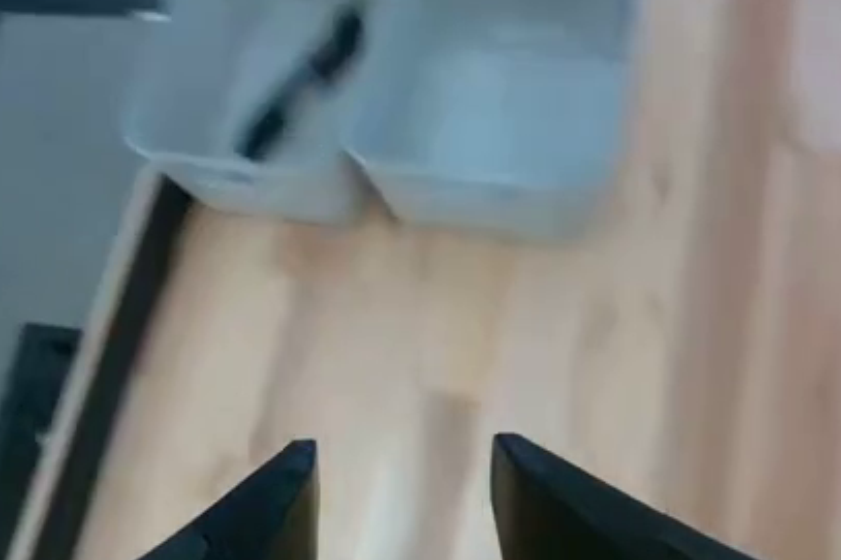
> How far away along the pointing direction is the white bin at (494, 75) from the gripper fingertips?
approx. 37.4 centimetres
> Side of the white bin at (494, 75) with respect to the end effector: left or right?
right
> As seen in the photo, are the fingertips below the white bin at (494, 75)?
yes
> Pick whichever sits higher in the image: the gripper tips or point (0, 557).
the gripper tips
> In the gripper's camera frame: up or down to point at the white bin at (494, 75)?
up
